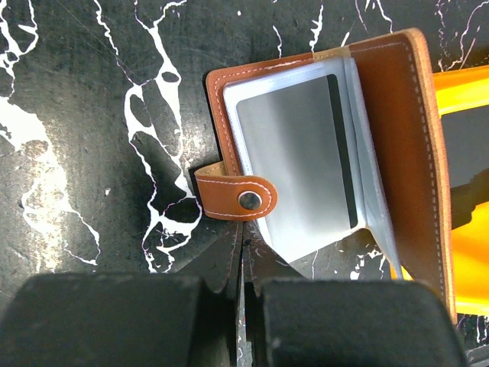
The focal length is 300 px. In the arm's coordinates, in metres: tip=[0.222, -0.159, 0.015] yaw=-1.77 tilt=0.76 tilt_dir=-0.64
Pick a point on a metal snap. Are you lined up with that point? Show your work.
Metal snap: at (250, 200)
Where the gripper would land if lowered straight down: (236, 220)
Offset right in the picture ≈ -0.003 m
Offset up in the picture ≈ 0.017 m
Picture right, in the arm's axes = (cos(yaw), sin(yaw)) = (cos(-1.77), sin(-1.77)) = (-0.198, -0.980)
Picture up, in the arm's axes = (-sin(yaw), cos(yaw)) = (0.980, -0.198)
Move = offset right × picture right + offset up × picture up = -0.003 × (-0.198, -0.980) + 0.017 × (0.980, -0.198) = (0.017, 0.000) m
Target = tip + move = (0.222, -0.159) + (0.017, 0.000) = (0.239, -0.159) m
Length of the move = √(0.017² + 0.000²) = 0.017 m
Lined up (within 0.02 m)? 0.017 < 0.02, so yes
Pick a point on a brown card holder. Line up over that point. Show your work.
Brown card holder: at (422, 145)
Where the gripper would land if lowered straight down: (236, 220)
Offset right in the picture ≈ 0.035 m
Offset up in the picture ≈ 0.043 m
Picture right, in the arm's axes = (cos(yaw), sin(yaw)) = (cos(-1.77), sin(-1.77)) = (-0.198, -0.980)
Picture up, in the arm's axes = (-sin(yaw), cos(yaw)) = (0.980, -0.198)
Move = offset right × picture right + offset up × picture up = 0.035 × (-0.198, -0.980) + 0.043 × (0.980, -0.198) = (0.035, -0.043) m
Target = tip + move = (0.222, -0.159) + (0.035, -0.043) = (0.257, -0.202) m
Length of the move = √(0.035² + (-0.043)²) = 0.055 m
Lined up before the move (within 0.02 m)? 0.055 ≥ 0.02, so no
